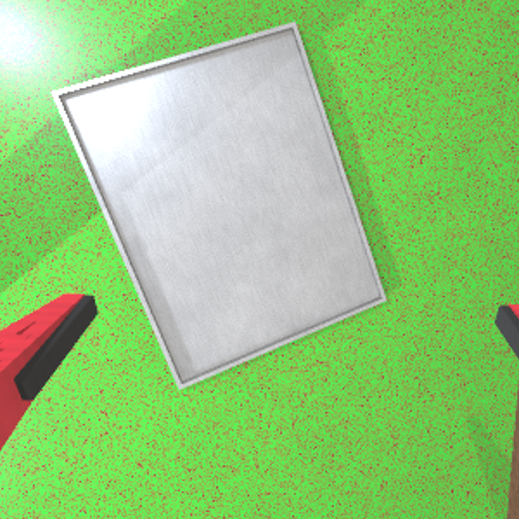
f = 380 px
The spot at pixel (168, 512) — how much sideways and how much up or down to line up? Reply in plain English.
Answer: To aim the arm at the spot at pixel (168, 512), jog it 5.1 in left and 14.5 in down.
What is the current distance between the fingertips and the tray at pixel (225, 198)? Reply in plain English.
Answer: Measured from the fingertips, the tray is 11.3 in away.
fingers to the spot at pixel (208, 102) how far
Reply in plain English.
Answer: Distance from the fingertips to the spot at pixel (208, 102): 12.0 in.
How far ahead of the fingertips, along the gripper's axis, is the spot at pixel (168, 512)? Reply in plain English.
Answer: Measured along the approach axis, the fingertips are short of the spot at pixel (168, 512) by 5.9 in.
